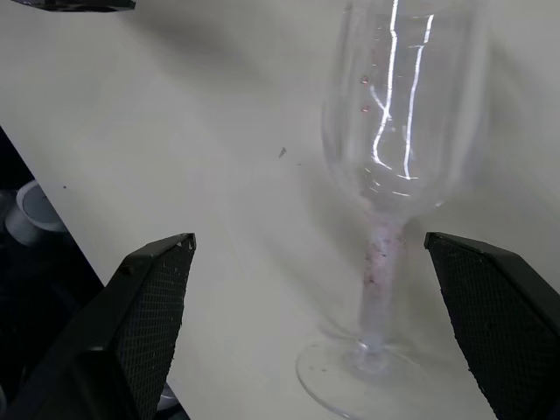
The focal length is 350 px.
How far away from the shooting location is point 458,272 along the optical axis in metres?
0.09

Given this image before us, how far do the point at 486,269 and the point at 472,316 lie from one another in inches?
0.51

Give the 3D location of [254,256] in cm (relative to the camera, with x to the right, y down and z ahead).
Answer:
(-1.7, 3.1, 22.7)

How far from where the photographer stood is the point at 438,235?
0.10m

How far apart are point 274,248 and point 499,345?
158 mm

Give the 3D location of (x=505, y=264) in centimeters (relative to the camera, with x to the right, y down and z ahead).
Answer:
(4.7, 1.2, 7.3)

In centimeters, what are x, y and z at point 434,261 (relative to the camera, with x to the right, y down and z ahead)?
(4.5, 1.5, 10.1)

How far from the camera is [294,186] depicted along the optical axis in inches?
8.30

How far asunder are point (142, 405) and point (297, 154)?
0.16 m

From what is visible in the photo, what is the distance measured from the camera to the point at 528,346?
0.207 ft

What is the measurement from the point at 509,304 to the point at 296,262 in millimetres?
153

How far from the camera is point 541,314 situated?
0.06 meters

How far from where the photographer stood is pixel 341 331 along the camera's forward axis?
20.5 centimetres

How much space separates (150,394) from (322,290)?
0.15 meters

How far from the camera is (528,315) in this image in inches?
2.49

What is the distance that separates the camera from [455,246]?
8.9cm

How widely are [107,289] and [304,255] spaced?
0.16 metres

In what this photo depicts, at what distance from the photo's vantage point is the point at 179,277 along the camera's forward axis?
0.09m
